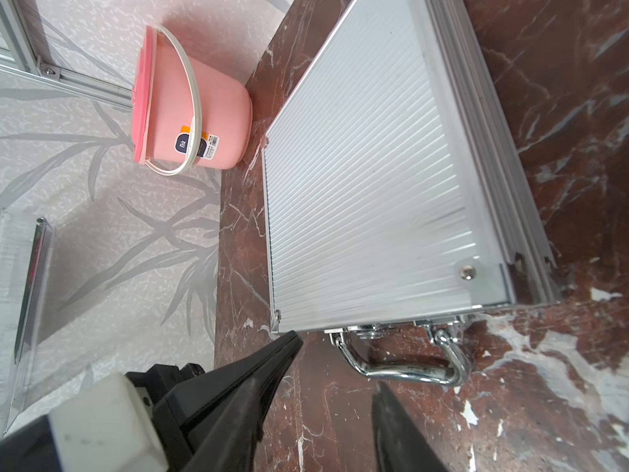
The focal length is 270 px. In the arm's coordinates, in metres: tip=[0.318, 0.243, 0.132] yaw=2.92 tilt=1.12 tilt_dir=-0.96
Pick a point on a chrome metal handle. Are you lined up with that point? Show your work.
Chrome metal handle: at (451, 375)
Going straight down, the gripper lands at: (485, 353)
Offset right in the image ≈ -0.019 m
Offset up in the image ≈ -0.016 m
Image right, in the arm's axes = (cos(yaw), sin(yaw)) = (cos(2.92), sin(2.92)) = (-0.976, 0.220)
Image up, in the arm's axes = (-sin(yaw), cos(yaw)) = (-0.220, -0.976)
Move = offset right × image right + offset up × image up = -0.019 × (-0.976, 0.220) + (-0.016) × (-0.220, -0.976) = (0.022, 0.011) m
Target = tip + move = (0.318, 0.243) + (0.022, 0.011) = (0.340, 0.254) m
Distance to move = √(0.022² + 0.011²) = 0.025 m
Lined up (within 0.02 m)? 0.025 ≥ 0.02, so no
